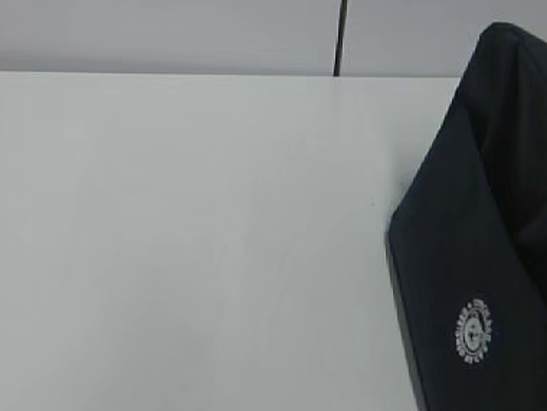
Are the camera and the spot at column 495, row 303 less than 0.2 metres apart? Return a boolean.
False
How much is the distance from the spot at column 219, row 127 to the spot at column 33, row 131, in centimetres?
About 16.9 centimetres, straight-line.
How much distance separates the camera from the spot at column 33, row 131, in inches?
The depth is 24.7 inches.
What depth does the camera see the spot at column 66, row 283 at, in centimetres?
Estimated at 50.0 centimetres.
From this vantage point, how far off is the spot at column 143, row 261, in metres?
Approximately 0.520 metres.
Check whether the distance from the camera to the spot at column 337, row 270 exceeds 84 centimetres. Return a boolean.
False
